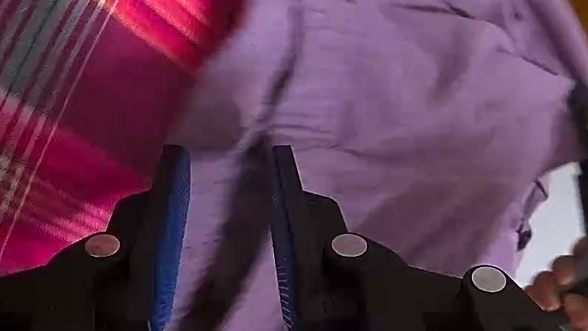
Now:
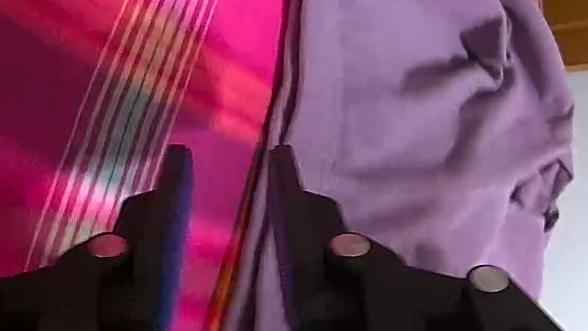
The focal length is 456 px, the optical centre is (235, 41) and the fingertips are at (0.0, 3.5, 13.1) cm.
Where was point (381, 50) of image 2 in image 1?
[349, 3]
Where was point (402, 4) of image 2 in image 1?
out of view
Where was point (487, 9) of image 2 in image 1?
out of view
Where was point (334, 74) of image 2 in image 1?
[293, 19]
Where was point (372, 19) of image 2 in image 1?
out of view
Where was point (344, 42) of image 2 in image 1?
out of view
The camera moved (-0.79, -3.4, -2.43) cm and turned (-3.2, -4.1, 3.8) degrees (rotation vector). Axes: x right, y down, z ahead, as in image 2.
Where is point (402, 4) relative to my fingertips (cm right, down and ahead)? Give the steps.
In image 1: out of view, so can't triangulate
Estimated depth ≈ 23.6 cm
Right of the camera ≈ 9.1 cm
Down from the camera ≈ -2.0 cm
Offset = (right, down, depth) − fingertips = (9.1, -2.0, 23.6) − (0.0, 3.5, 13.1) = (9.1, -5.5, 10.5) cm
Would the fingertips close on that exact spot? no
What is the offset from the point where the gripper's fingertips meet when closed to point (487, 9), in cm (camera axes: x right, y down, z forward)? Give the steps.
In image 1: out of view, so can't triangulate
Estimated depth ≈ 27.2 cm
Right of the camera ≈ 17.0 cm
Down from the camera ≈ -2.2 cm
Offset = (right, down, depth) − fingertips = (17.0, -2.2, 27.2) − (0.0, 3.5, 13.1) = (17.0, -5.7, 14.1) cm
Would the fingertips close on that exact spot? no
